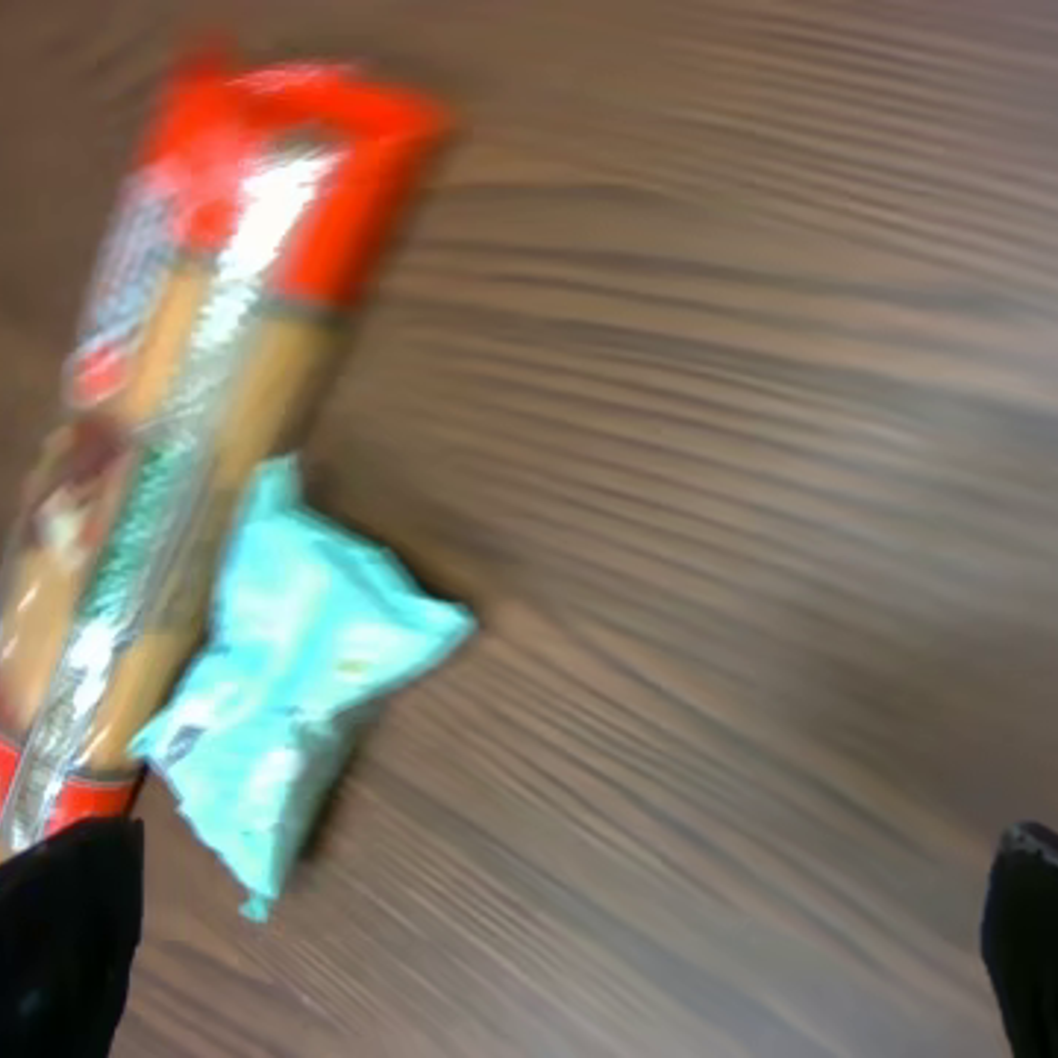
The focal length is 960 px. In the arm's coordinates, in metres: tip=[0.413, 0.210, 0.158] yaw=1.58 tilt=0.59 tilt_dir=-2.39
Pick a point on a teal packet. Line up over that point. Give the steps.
Teal packet: at (327, 630)
Where the gripper would land: (827, 661)
Error right in the picture ≈ -0.135 m
Error up in the picture ≈ 0.003 m
Picture right, in the arm's axes = (cos(yaw), sin(yaw)) = (cos(1.58), sin(1.58)) = (-0.009, 1.000)
Picture up, in the arm's axes = (-sin(yaw), cos(yaw)) = (-1.000, -0.009)
Move = error right × picture right + error up × picture up = -0.135 × (-0.009, 1.000) + 0.003 × (-1.000, -0.009) = (-0.002, -0.135) m
Goal = tip + move = (0.413, 0.210) + (-0.002, -0.135) = (0.411, 0.075) m
Length of the move = √((-0.002)² + (-0.135)²) = 0.135 m
Lined up already (within 0.02 m)? 0.135 ≥ 0.02, so no
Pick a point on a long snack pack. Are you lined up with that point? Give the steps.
Long snack pack: at (289, 145)
Where the gripper would land: (827, 661)
Error right in the picture ≈ -0.153 m
Error up in the picture ≈ 0.146 m
Picture right, in the arm's axes = (cos(yaw), sin(yaw)) = (cos(1.58), sin(1.58)) = (-0.009, 1.000)
Picture up, in the arm's axes = (-sin(yaw), cos(yaw)) = (-1.000, -0.009)
Move = error right × picture right + error up × picture up = -0.153 × (-0.009, 1.000) + 0.146 × (-1.000, -0.009) = (-0.145, -0.154) m
Goal = tip + move = (0.413, 0.210) + (-0.145, -0.154) = (0.268, 0.056) m
Length of the move = √((-0.145)² + (-0.154)²) = 0.212 m
Lined up (within 0.02 m)? 0.212 ≥ 0.02, so no
